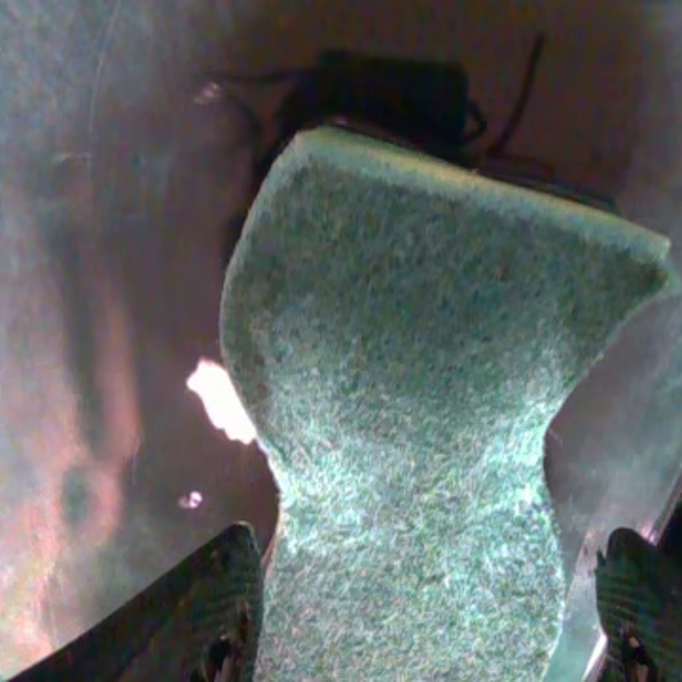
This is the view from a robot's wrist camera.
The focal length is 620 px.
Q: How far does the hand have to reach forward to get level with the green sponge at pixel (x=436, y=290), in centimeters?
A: Roughly 1.9 cm.
